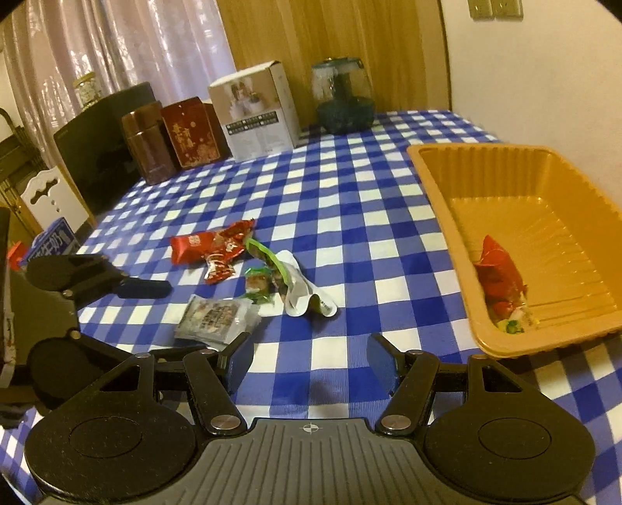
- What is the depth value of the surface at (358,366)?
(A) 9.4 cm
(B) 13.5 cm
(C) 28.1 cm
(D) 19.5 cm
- D
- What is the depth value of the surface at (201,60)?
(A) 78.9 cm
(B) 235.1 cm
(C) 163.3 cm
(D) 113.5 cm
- D
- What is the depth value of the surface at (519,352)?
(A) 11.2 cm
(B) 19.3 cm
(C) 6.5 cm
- A
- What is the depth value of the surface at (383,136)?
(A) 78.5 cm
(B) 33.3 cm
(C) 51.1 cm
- C
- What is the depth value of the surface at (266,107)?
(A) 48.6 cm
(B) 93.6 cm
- A
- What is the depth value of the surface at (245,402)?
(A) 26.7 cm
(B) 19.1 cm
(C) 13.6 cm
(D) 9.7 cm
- B
